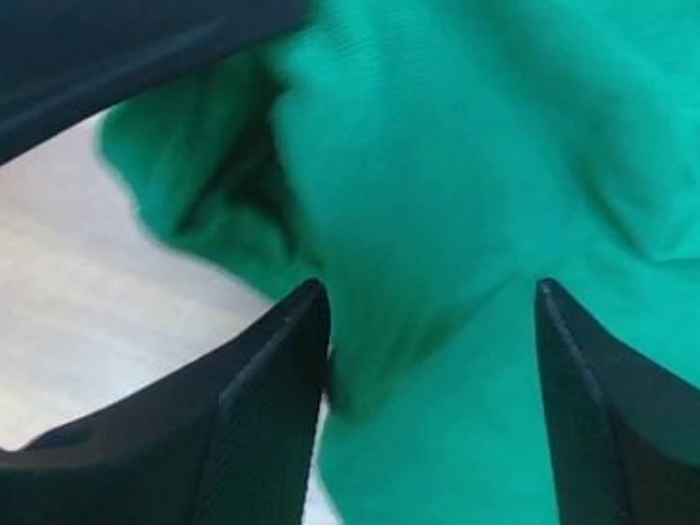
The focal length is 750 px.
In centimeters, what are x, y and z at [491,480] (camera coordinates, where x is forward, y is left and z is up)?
(24.6, -4.7, -7.1)

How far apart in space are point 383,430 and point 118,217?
0.402 ft

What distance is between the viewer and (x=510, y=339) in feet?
0.789

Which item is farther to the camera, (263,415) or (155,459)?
(263,415)

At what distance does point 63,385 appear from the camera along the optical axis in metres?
0.283

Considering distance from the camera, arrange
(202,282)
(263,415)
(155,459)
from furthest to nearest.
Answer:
1. (202,282)
2. (263,415)
3. (155,459)

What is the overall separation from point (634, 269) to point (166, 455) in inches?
7.41

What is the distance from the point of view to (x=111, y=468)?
6.5 centimetres

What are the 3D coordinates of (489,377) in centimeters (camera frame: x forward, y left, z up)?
(24.3, -4.6, -3.7)

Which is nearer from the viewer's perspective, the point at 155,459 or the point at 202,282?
the point at 155,459

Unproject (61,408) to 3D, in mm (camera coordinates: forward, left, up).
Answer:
(283, 100, -50)

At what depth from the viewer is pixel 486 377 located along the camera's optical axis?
243 mm

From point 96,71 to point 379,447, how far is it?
19.5 cm

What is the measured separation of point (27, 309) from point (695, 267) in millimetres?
232

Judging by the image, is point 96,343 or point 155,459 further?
point 96,343

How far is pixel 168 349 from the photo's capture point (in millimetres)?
276

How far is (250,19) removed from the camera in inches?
3.27

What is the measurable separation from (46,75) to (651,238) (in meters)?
0.190

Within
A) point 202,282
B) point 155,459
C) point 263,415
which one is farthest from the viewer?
point 202,282

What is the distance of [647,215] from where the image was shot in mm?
217

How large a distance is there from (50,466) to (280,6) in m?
0.052

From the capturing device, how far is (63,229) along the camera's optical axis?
0.287m

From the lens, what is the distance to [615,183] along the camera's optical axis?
8.36 inches
